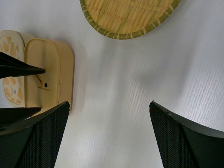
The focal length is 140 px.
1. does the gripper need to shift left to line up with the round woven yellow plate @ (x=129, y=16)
no
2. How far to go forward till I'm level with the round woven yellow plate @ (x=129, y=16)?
around 5.7 inches
